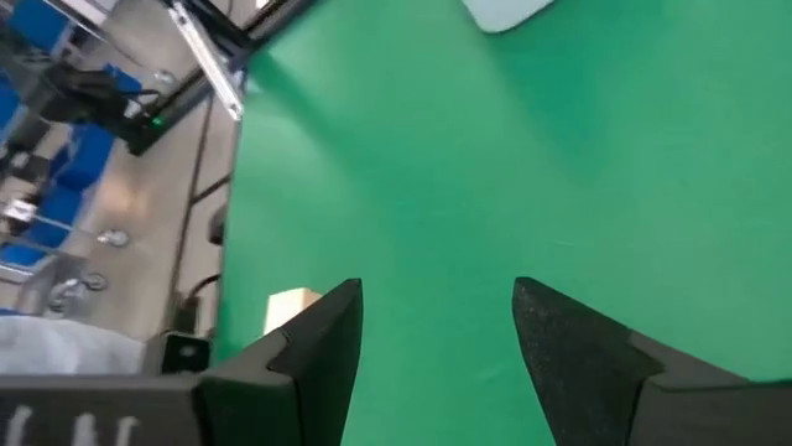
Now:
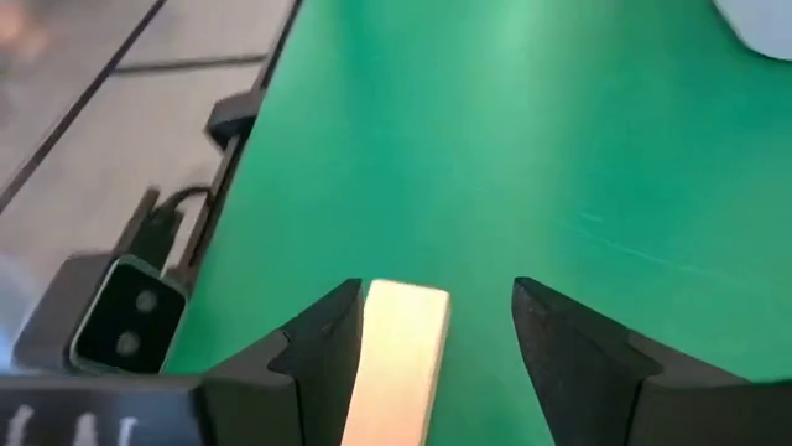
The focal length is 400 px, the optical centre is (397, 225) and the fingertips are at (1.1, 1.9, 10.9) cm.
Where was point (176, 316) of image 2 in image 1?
[209, 354]
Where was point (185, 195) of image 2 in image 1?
[202, 285]
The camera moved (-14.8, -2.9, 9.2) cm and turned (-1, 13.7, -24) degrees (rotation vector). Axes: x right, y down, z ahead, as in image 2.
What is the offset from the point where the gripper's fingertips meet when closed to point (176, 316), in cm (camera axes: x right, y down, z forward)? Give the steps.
Same point in image 1: (209, 354)
Lens distortion: small
With the camera's turn undone = (209, 354) rotated by (1, -13.7, 24) degrees = (34, 244)
Shift in x = 34 - 176 = -142 px
Pixels from centre = 34 - 397 = -363 px
Depth = (focal length * move right - pixels from centre * move ahead) / shift = (400 * (-14.8) - (-363) * 9.2) / (-142) = (-5920 - (-3339.6)) / (-142) = -2580.4 / (-142) = 18.2 cm
Right of the camera ~ -10.2 cm
Down from the camera ~ 4.2 cm
From the fingertips = (right, down, depth) - fingertips = (-10.2, 4.2, 18.2) - (1.1, 1.9, 10.9) = (-11.3, 2.3, 7.3) cm
Would closing now pinch that exact spot? no
